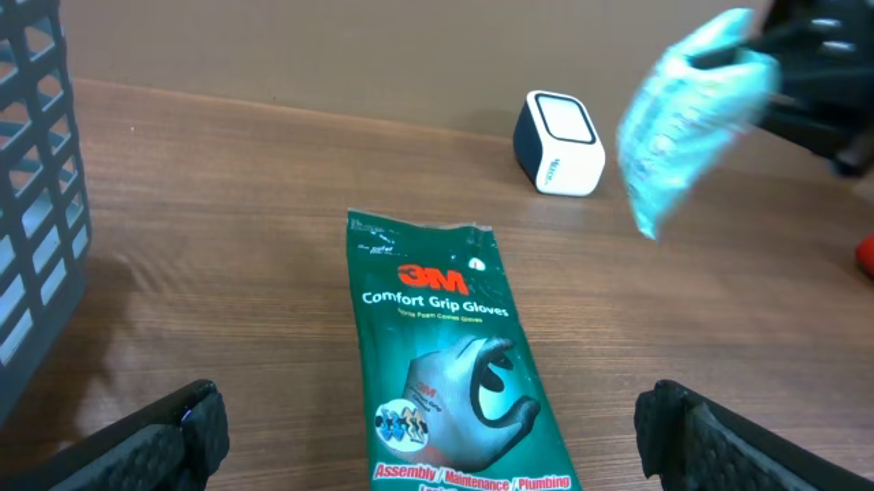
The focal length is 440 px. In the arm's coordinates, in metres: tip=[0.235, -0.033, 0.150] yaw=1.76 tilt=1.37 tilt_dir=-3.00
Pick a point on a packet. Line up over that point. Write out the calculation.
Packet: at (462, 427)
Going straight down, the gripper lands: below the picture
Error right in the picture ≈ 0.049 m
Error up in the picture ≈ 0.079 m
Picture right, in the arm's axes = (cos(yaw), sin(yaw)) = (cos(1.76), sin(1.76)) = (-0.188, 0.982)
Picture up, in the arm's axes = (-sin(yaw), cos(yaw)) = (-0.982, -0.188)
Move = error right * picture right + error up * picture up = 0.049 * (-0.188, 0.982) + 0.079 * (-0.982, -0.188) = (-0.087, 0.033) m
New position = tip + move = (0.235, -0.033) + (-0.087, 0.033) = (0.148, 0.000) m
Length of the move = sqrt((-0.087)^2 + 0.033^2) = 0.093 m
Lined up already (within 0.02 m)? 0.093 >= 0.02, so no
